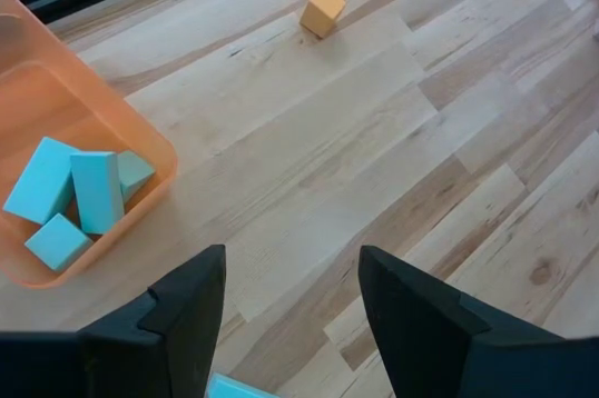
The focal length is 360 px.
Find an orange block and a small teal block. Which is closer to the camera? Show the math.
Orange block: at (318, 16), depth ≈ 36.1 cm
Small teal block: at (58, 242), depth ≈ 25.4 cm
Depths: 25.4 < 36.1
Answer: small teal block
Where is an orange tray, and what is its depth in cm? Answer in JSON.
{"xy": [3, 90], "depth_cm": 29.9}
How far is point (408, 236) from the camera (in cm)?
34.9
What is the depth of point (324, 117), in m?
0.361
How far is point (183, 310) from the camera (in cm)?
6.6
